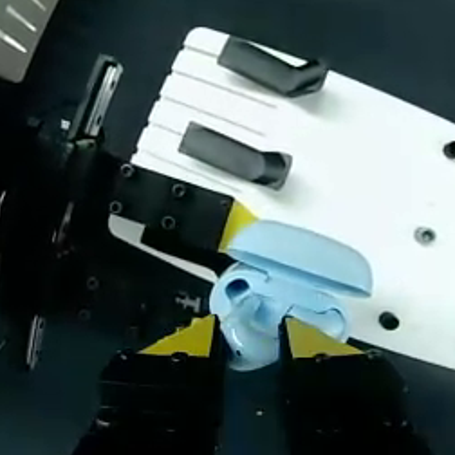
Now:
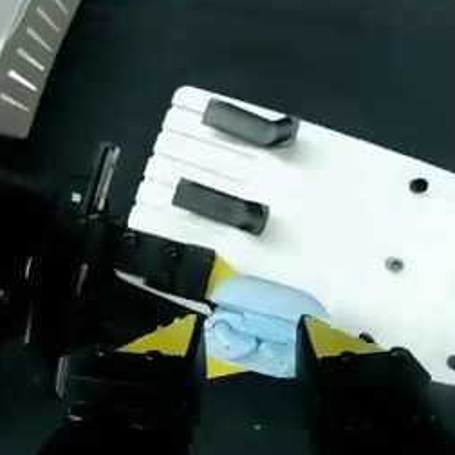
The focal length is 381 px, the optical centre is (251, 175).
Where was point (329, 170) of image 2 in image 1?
[357, 125]
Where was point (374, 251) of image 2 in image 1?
[404, 218]
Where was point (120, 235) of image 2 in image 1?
[115, 168]
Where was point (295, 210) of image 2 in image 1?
[319, 166]
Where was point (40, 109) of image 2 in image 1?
[39, 51]
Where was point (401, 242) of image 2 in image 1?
[434, 211]
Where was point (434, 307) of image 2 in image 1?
out of view
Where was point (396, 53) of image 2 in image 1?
[429, 9]
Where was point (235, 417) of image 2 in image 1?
[236, 403]
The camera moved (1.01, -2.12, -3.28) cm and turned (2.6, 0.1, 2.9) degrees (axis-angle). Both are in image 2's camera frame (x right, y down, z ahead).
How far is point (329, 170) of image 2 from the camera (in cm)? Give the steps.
Match in image 1: (357, 125)
Lens distortion: small
Corrected for the turn = (357, 125) rotated by (-2.6, -0.1, -2.9) degrees = (354, 137)
Shift in y = 137 - 170 = -33 px
Pixels from centre = 137 - 175 = -38 px
Depth = (focal length * move down - pixels from centre * move ahead) / shift = (381 * (-2.12) - (-38) * (-3.28)) / (-33) = (-807.72 - 124.64) / (-33) = -932.36 / (-33) = 28.3 cm
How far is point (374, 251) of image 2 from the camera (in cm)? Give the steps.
Match in image 1: (404, 218)
Lens distortion: too large to triangulate
Depth by eye: about 26.4 cm
